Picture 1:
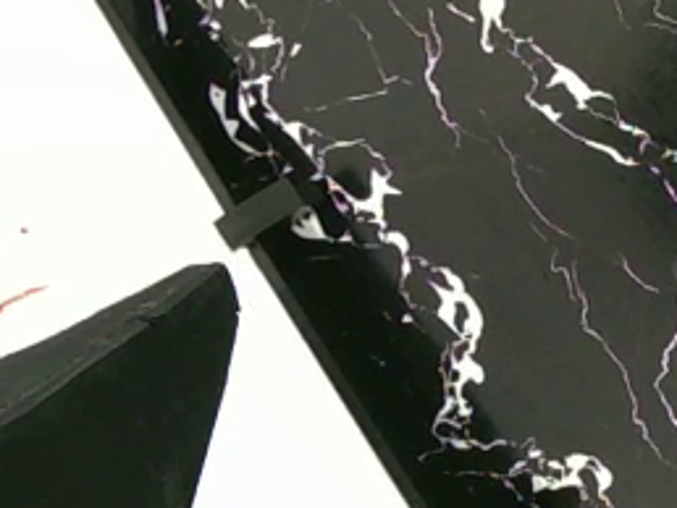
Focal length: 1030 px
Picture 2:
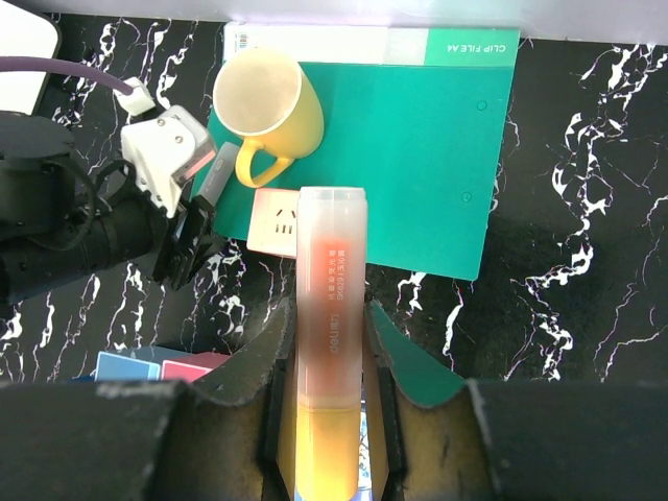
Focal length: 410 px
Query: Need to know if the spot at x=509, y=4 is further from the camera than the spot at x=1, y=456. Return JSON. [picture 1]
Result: {"answer": true}
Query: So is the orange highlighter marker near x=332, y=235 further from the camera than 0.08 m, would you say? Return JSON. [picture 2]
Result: {"answer": true}
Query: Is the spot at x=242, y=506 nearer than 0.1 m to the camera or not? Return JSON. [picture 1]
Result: {"answer": false}
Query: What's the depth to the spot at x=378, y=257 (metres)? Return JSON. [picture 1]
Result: {"answer_m": 0.384}
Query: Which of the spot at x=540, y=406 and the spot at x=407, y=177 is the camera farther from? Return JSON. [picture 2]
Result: {"answer": "spot at x=407, y=177"}
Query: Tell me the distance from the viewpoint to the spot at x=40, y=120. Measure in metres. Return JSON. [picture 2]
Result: {"answer_m": 0.247}
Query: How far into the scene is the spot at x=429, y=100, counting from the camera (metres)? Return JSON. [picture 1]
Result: {"answer_m": 0.358}
